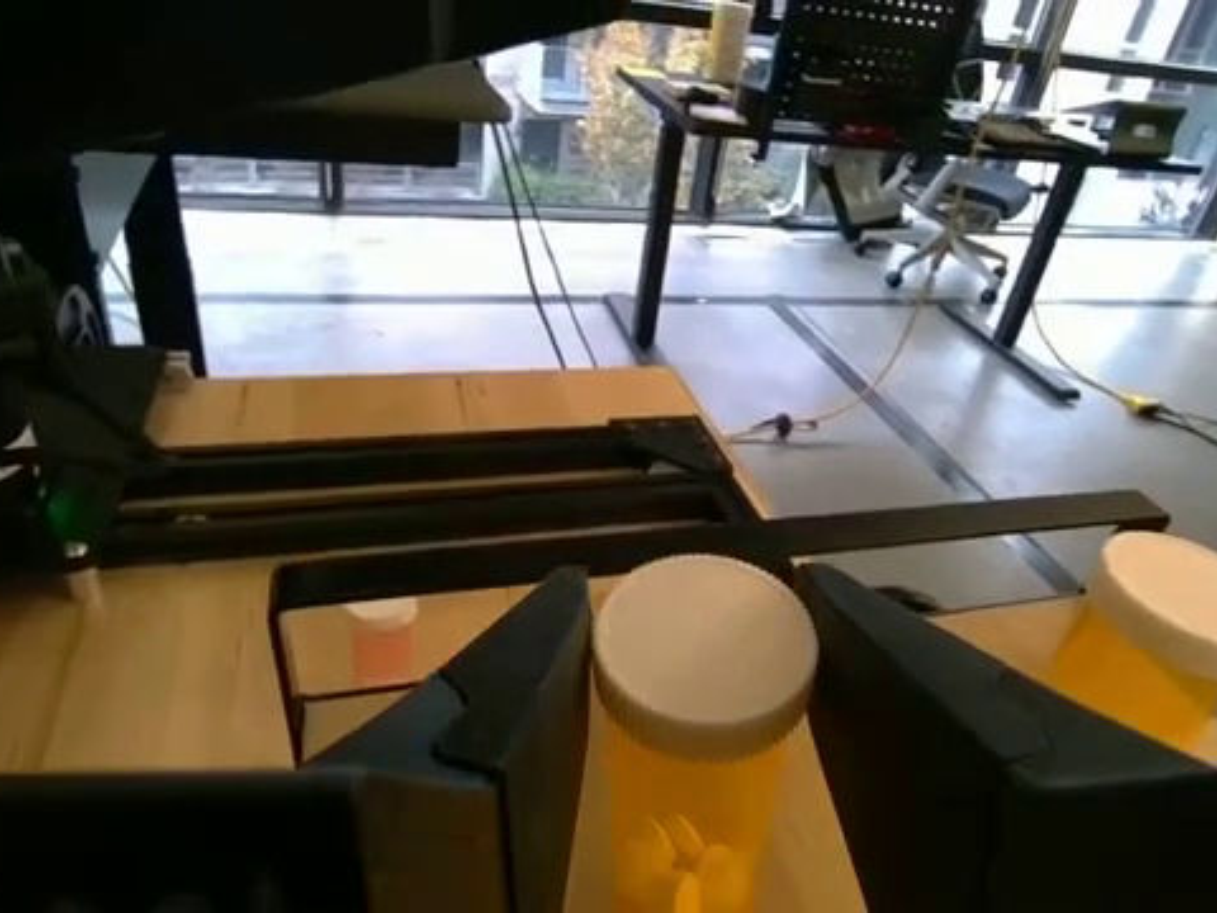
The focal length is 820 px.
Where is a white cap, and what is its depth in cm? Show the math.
Pixel: (703, 630)
Endpoints: (704, 556), (704, 757)
Span in pixels = 757 - 556 = 201 px
Actual span ≈ 2.4 cm
Depth = focal length · actual span / span in pixels = 820 · 2.4 / 201 = 9.8 cm
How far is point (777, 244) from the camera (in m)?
3.611
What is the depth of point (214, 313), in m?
2.445
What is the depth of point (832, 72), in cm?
191.0
